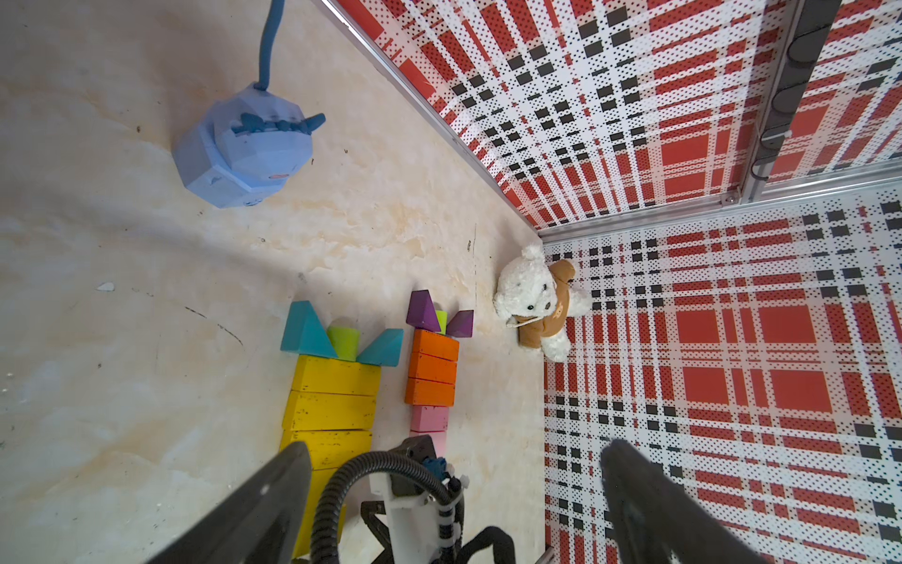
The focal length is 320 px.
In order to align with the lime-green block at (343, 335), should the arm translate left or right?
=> left
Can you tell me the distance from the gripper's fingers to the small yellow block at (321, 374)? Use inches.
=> Around 9.5 in to the small yellow block at (321, 374).
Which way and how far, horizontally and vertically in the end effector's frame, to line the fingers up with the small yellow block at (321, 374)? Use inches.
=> The in-plane displacement from the gripper axis to the small yellow block at (321, 374) amounts to 5.0 in left and 4.8 in down.
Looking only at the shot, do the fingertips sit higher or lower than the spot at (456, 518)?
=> The fingertips are higher in the shot.
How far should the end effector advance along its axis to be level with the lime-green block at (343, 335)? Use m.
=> About 0.200 m along the axis.
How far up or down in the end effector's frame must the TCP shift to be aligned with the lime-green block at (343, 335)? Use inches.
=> The gripper's vertical error to the lime-green block at (343, 335), expressed in its own frame, is 4.1 in down.
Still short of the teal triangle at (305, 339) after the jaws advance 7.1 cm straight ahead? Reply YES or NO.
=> YES
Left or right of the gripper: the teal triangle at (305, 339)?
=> Left, that's it.
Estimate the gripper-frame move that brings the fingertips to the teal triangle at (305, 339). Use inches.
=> In the end effector's own frame, reaching the teal triangle at (305, 339) takes a move of 5.0 in left, 3.0 in down and 6.2 in forward.
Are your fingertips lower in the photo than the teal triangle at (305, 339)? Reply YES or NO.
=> YES.
